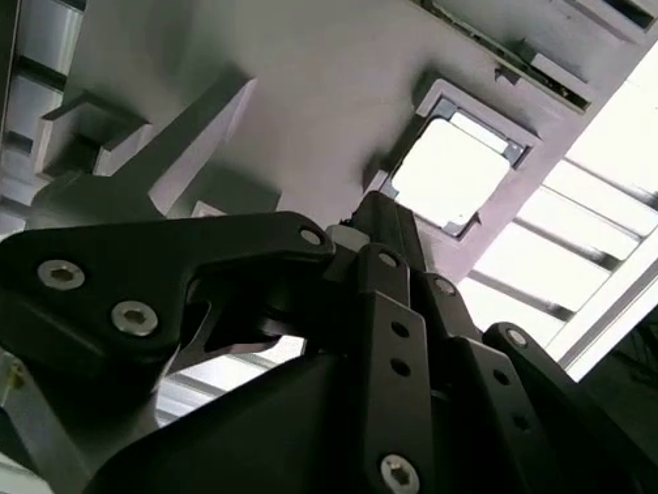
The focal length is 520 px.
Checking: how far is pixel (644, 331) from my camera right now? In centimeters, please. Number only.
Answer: 110.8
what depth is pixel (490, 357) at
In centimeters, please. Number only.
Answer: 9.7
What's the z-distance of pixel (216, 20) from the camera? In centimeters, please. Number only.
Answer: 22.3
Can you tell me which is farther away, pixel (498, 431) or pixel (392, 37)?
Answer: pixel (392, 37)
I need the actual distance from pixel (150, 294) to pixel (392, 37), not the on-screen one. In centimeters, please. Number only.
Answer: 18.0
